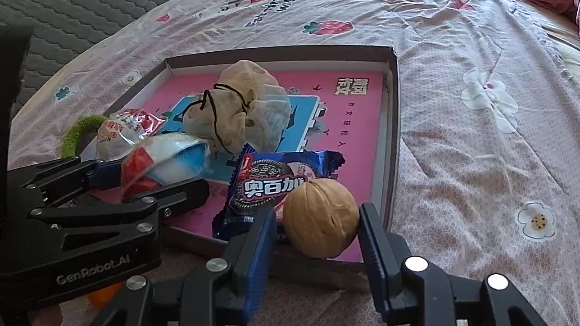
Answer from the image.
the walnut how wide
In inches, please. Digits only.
1.2
